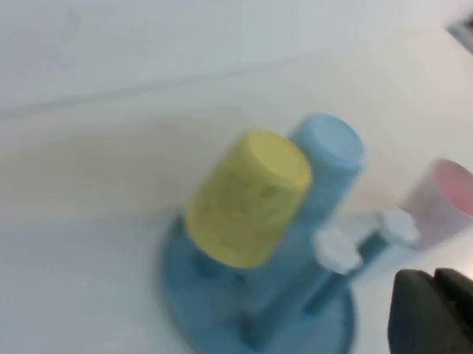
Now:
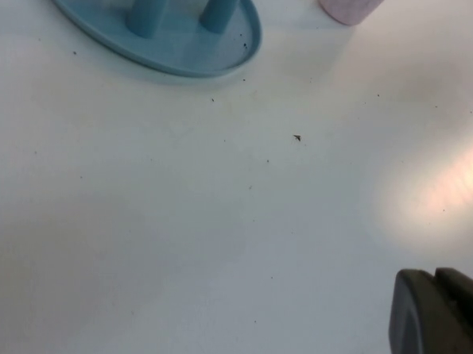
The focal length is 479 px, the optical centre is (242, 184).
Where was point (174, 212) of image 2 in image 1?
out of view
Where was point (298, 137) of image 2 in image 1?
out of view
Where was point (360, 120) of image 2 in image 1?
out of view
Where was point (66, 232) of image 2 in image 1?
out of view
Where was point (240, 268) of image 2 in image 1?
out of view
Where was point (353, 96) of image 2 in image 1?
hidden
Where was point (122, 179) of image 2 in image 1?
out of view
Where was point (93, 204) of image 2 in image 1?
out of view
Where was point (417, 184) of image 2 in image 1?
out of view
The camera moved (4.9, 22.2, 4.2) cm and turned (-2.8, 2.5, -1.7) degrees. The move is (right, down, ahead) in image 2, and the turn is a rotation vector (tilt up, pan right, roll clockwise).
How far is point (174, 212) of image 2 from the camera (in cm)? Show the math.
In image 1: out of view, so can't triangulate
Depth by eye ≈ 28.4 cm
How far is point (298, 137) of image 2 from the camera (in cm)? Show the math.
In image 1: out of view, so can't triangulate
Depth by eye ≈ 37.8 cm
